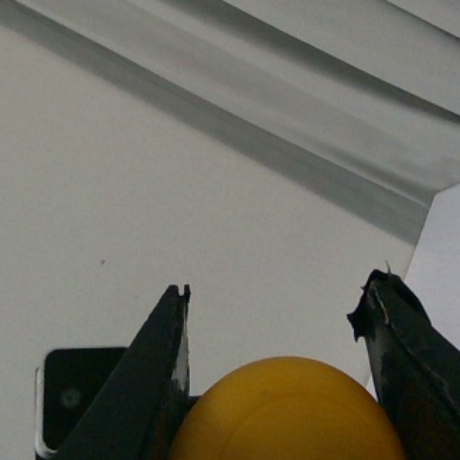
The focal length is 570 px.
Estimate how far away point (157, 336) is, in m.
0.082
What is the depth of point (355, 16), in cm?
55.8
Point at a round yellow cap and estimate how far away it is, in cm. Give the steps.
Pixel: (286, 430)
Edges: (180, 428), (392, 428)
Size in the image = 392 − 180 = 212 px
Physical size ≈ 3.0 cm
Distance = focal length × physical size ÷ size in the image = 570 × 3.0 ÷ 212 = 8.1 cm
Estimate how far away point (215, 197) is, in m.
0.838
